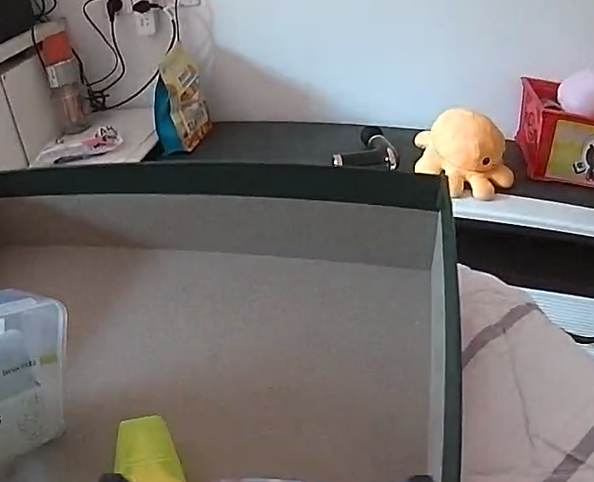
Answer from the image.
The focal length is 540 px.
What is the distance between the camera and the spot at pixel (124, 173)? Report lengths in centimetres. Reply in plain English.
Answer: Looks like 28 centimetres.
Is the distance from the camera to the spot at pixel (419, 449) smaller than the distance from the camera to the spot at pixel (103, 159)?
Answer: Yes
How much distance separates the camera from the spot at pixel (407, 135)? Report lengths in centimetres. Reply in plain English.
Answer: Roughly 119 centimetres.
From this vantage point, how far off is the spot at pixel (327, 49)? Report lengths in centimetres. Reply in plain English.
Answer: Roughly 119 centimetres from the viewpoint.
